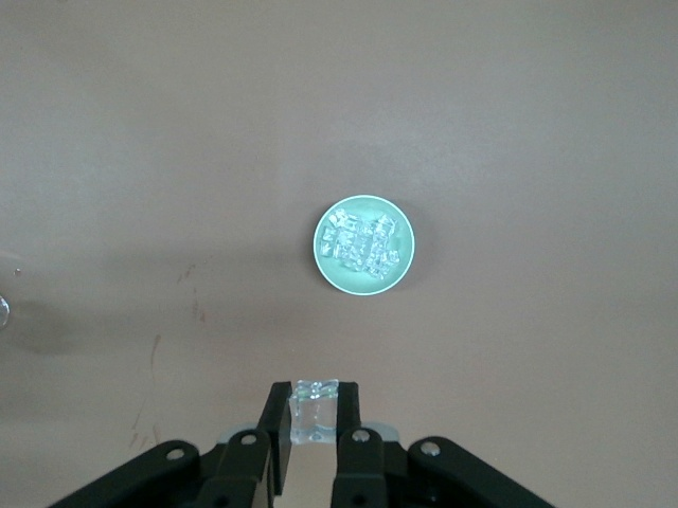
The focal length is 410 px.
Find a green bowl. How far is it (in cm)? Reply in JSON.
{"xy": [325, 268], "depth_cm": 56.4}
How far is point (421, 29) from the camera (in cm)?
55.4
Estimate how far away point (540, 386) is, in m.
0.627
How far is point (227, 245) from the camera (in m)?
0.597
